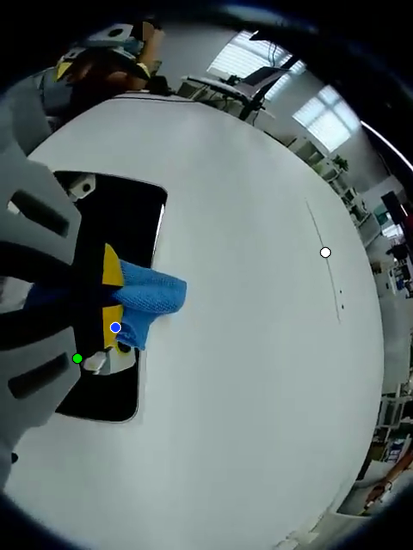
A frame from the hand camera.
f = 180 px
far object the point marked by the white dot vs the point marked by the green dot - The point marked by the white dot.
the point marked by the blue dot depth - 9.1 centimeters.
